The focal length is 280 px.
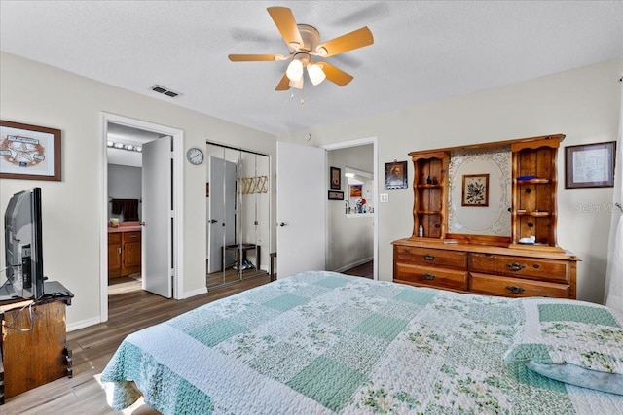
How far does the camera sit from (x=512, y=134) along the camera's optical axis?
2797 mm

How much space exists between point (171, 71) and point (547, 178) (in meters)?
3.54

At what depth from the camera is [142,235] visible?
155 inches

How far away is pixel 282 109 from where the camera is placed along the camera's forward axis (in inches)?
139

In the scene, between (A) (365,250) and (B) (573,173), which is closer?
(B) (573,173)

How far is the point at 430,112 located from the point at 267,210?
9.20 ft

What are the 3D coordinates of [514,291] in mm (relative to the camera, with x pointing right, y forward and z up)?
(1673, 2307, -690)

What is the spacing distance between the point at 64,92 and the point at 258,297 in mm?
2669

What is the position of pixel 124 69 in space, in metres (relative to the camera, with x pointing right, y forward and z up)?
(-1.69, 2.52, 1.25)

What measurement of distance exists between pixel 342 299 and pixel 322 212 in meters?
2.70

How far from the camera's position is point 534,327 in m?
1.10

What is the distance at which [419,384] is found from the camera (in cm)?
87

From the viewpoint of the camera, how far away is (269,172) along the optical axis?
15.3ft

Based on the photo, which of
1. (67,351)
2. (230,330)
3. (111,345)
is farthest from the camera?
(111,345)

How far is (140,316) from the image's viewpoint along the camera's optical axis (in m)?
2.97

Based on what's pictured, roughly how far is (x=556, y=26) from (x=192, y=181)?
3718 millimetres

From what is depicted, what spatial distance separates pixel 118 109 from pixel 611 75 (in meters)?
4.55

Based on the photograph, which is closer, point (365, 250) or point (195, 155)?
point (195, 155)

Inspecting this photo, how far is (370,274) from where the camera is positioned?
4.67 m

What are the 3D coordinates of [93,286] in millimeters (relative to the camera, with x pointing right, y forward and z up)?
(-2151, 2768, -780)

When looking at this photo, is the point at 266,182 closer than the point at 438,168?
No

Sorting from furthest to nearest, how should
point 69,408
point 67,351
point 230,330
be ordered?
point 67,351
point 69,408
point 230,330

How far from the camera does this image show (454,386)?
863mm
